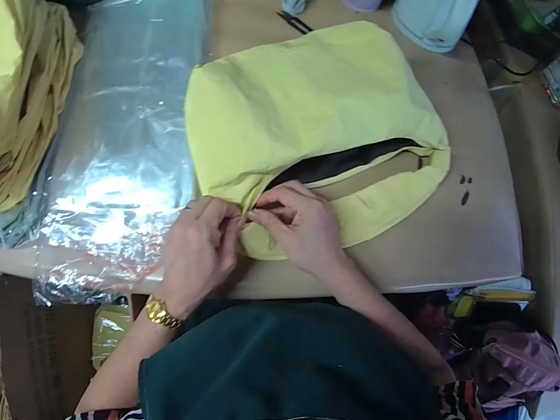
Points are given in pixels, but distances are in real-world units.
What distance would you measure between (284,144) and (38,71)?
0.374 metres

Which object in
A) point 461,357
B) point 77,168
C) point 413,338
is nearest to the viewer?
point 413,338

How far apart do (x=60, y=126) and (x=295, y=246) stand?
1.349 ft

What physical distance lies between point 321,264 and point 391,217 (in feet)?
0.478

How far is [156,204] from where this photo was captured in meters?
0.415

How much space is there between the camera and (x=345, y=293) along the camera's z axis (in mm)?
352

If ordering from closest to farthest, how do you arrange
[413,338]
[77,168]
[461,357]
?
1. [413,338]
2. [77,168]
3. [461,357]

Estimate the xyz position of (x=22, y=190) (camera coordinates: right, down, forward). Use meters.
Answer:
(-0.372, -0.029, 0.355)

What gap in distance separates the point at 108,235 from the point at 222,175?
0.622ft

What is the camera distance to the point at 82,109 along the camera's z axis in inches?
16.73

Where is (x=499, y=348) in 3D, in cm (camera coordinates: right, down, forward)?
(34.8, 20.8, 37.2)

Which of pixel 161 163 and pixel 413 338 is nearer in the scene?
pixel 413 338

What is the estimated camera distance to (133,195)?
410 millimetres

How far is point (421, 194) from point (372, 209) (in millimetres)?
86

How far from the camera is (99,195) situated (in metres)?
0.400

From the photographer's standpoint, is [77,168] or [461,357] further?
[461,357]

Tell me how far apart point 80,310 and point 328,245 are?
0.918 m

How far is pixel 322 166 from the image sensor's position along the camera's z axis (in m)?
0.447

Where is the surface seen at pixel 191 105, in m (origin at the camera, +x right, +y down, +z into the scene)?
(-0.108, -0.131, 0.371)

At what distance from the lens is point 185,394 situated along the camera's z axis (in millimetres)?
210

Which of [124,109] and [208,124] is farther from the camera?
[124,109]

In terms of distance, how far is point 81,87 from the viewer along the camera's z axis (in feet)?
1.411

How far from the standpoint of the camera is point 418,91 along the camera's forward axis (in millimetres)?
407
